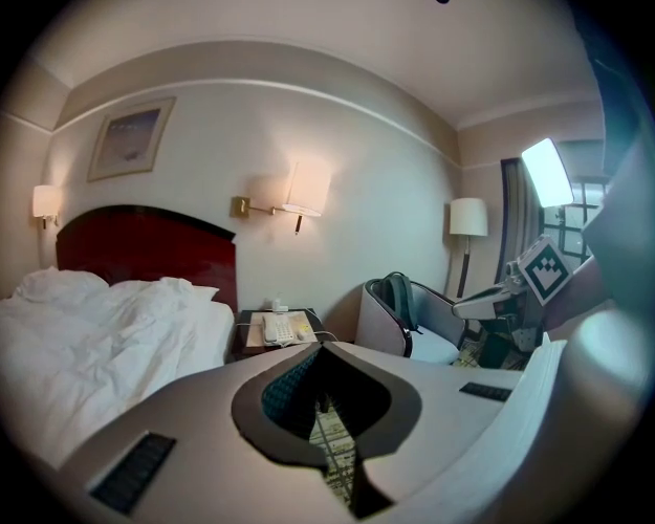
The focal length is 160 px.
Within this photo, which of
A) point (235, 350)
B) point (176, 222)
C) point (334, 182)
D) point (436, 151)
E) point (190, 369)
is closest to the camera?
point (190, 369)

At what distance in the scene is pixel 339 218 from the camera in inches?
44.42

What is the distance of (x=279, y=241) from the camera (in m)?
1.007

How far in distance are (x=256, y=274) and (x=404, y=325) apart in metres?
0.939

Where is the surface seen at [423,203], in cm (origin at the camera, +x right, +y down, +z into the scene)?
(98.5, -58.8, 142.7)

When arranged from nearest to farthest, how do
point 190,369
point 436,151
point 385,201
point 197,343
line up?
point 190,369 < point 197,343 < point 385,201 < point 436,151

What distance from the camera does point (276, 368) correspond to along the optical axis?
7.2 centimetres

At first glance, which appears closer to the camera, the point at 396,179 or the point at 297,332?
the point at 297,332

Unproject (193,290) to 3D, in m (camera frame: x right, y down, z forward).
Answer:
(-0.711, 0.156, 0.677)

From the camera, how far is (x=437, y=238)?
1.591 meters

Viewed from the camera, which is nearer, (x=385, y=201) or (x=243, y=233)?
(x=243, y=233)

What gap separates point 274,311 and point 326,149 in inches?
47.63

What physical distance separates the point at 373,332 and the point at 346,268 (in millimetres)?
508

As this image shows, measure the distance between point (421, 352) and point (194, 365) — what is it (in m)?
1.178

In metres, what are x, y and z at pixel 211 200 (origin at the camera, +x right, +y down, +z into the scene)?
(-0.716, -0.381, 0.802)

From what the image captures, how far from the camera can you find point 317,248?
1110 millimetres

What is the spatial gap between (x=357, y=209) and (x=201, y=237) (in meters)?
1.098

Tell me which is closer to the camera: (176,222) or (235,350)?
(235,350)

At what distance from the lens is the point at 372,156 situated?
3.731ft

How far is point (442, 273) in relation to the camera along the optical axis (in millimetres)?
1742

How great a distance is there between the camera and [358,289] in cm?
130.6

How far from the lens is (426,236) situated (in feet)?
4.942

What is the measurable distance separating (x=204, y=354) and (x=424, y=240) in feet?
6.192
